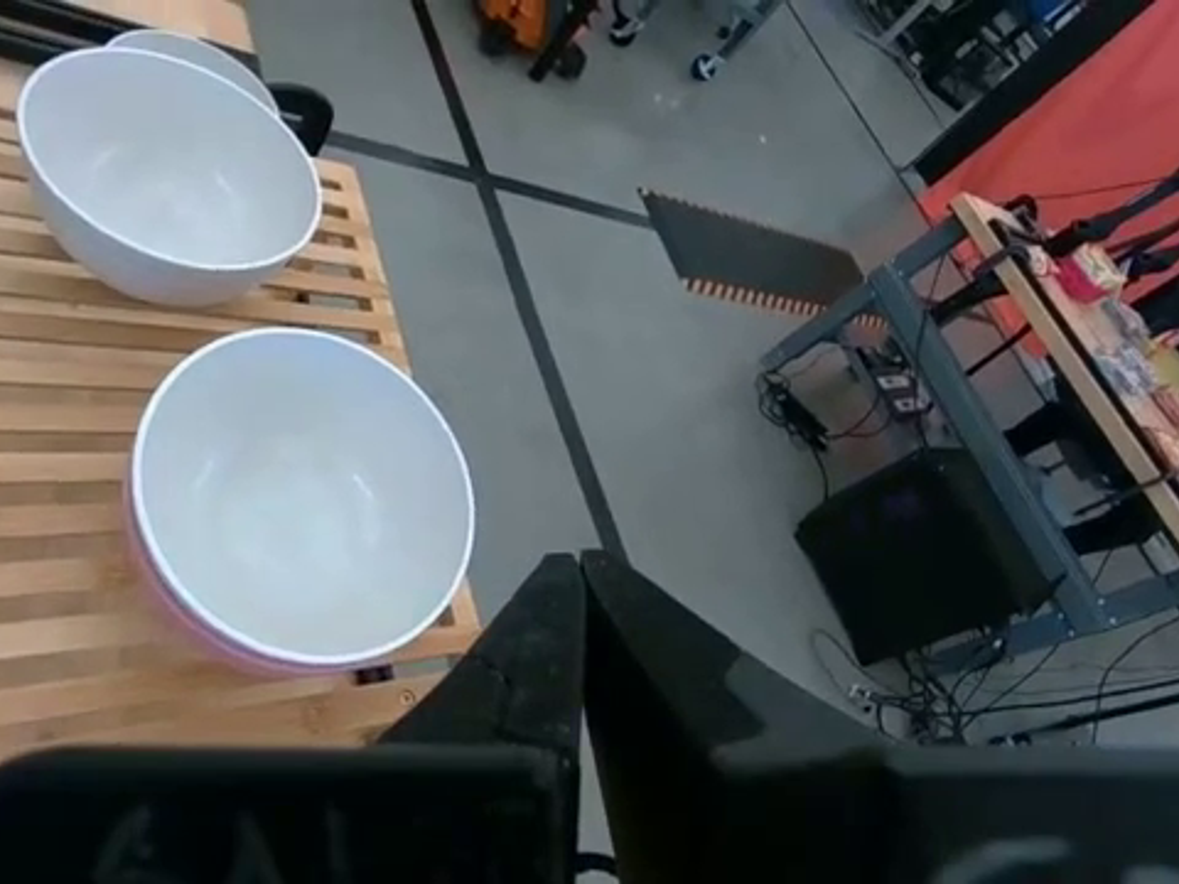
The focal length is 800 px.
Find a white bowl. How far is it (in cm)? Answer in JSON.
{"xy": [303, 499], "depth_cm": 38.0}
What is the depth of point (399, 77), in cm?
252.9
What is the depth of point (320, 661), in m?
0.303
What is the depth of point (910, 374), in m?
2.684
